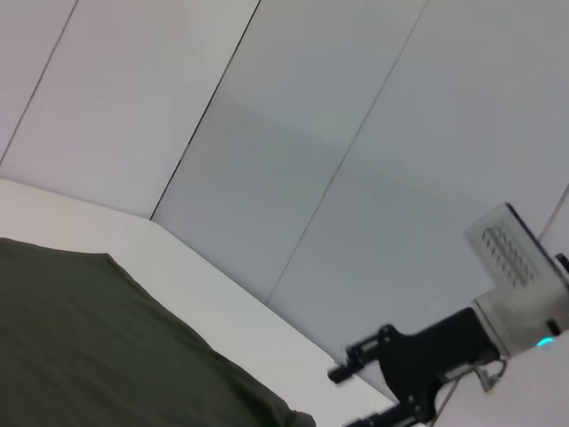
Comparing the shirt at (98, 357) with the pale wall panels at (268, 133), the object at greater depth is the pale wall panels.
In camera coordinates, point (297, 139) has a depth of 1083 mm.
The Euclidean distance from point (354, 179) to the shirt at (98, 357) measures 600 mm.
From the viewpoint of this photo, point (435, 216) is 913 mm away.
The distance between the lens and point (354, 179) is 1004 mm.
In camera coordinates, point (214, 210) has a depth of 1155 mm.
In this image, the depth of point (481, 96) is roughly 911 mm.
